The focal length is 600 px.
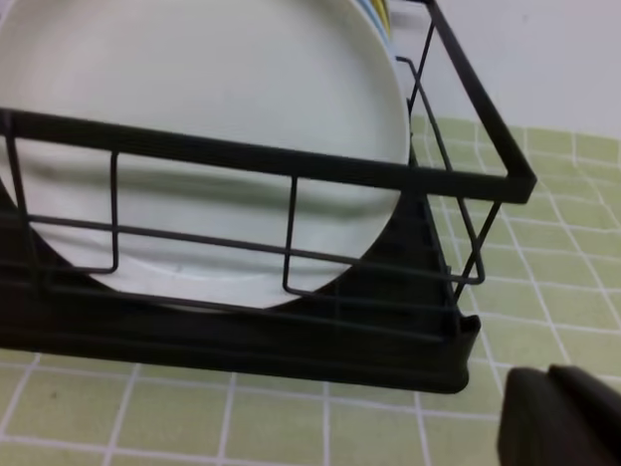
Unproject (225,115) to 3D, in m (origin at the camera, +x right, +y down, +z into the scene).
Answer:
(-0.047, -0.065, 0.337)

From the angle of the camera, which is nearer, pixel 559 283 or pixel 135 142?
pixel 135 142

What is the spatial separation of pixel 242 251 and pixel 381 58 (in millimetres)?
136

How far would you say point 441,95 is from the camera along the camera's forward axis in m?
0.641

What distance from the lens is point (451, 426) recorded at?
326 millimetres

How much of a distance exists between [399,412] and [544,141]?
0.403 meters

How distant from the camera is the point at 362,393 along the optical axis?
333mm

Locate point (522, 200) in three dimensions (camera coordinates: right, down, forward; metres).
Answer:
(0.094, -0.014, 0.273)

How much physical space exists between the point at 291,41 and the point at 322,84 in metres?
0.028

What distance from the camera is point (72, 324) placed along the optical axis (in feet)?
1.052

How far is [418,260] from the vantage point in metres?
0.412

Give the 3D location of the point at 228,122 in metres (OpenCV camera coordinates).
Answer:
(-0.046, -0.061, 0.338)

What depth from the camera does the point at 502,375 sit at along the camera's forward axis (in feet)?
1.194

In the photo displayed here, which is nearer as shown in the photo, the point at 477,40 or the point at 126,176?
the point at 126,176

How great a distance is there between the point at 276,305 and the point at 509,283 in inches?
7.30

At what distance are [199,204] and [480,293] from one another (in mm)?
204

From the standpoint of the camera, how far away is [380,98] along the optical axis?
0.334m

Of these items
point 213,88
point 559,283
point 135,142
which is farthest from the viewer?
point 559,283

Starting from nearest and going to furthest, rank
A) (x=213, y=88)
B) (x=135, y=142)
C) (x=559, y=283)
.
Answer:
(x=135, y=142), (x=213, y=88), (x=559, y=283)

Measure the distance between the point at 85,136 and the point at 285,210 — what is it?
0.455 ft

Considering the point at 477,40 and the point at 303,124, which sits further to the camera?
the point at 477,40

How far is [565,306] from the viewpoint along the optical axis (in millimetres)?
429

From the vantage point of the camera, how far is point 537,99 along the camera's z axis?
615 mm
